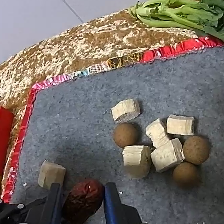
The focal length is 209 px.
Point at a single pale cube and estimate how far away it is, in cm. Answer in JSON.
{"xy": [52, 174], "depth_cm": 21.7}
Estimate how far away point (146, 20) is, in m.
0.241
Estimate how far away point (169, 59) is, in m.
0.194
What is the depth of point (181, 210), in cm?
14.9
